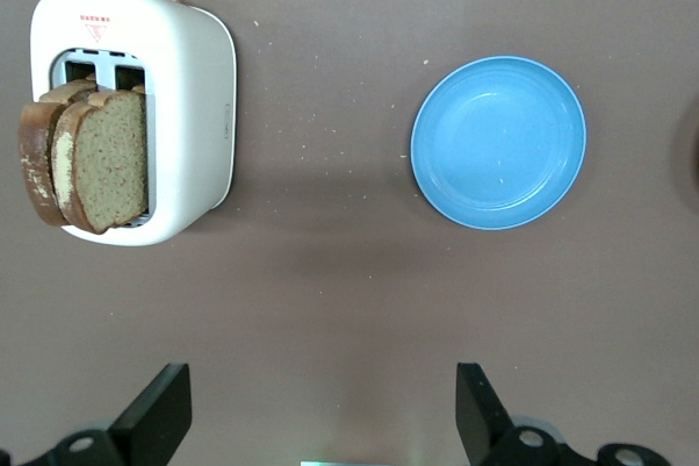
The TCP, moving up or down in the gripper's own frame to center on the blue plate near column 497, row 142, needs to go 4.0 inches up.
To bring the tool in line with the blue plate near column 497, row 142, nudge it right.
